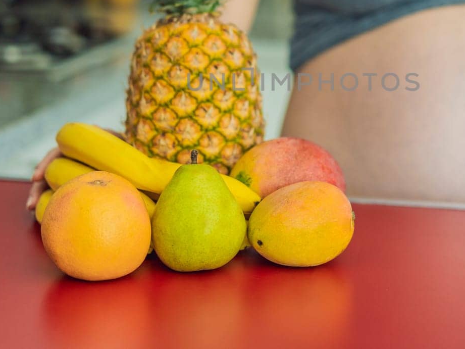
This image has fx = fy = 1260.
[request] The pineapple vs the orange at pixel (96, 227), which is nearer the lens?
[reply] The orange.
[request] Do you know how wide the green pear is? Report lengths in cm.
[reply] 7.6 centimetres.
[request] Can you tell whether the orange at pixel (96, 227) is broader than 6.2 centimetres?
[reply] Yep.
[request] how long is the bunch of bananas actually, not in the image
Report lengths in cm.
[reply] 19.1 centimetres.
